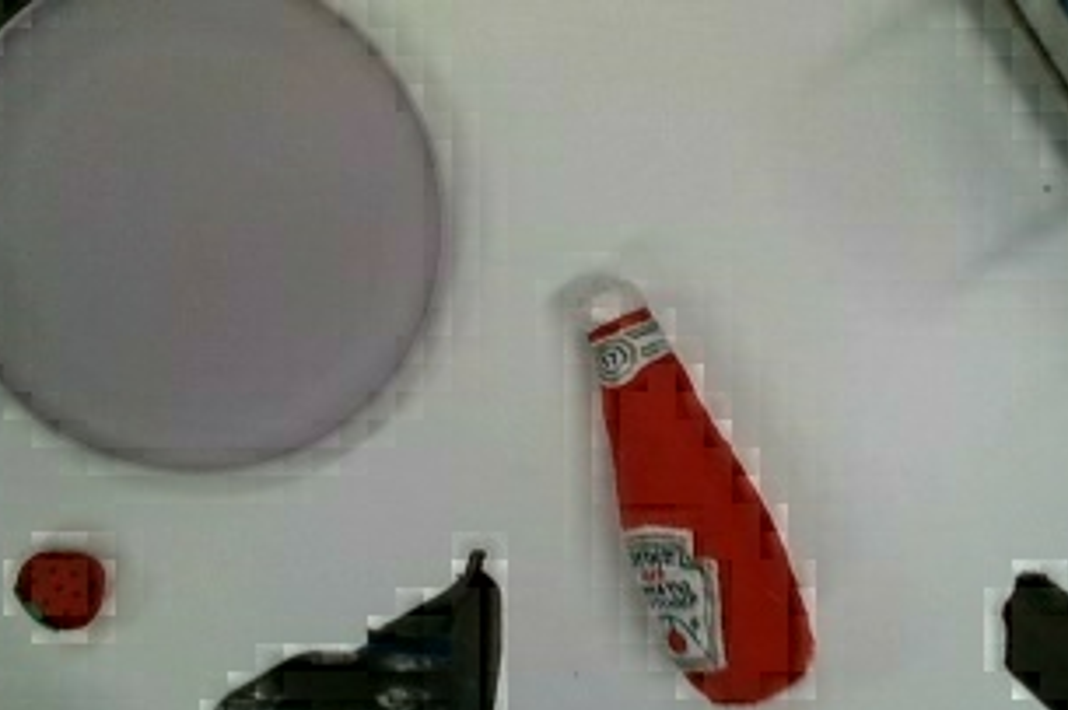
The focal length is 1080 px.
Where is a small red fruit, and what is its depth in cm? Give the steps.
Pixel: (61, 578)
Opposite edges: (15, 591), (103, 591)
Size in pixels = 103 − 15 = 88 px
True size ≈ 4.1 cm
Depth = focal length × true size ÷ size in pixels = 1080 × 4.1 ÷ 88 = 50.3 cm
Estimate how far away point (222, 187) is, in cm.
49.6
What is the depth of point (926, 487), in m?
0.534
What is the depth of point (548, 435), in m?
0.522
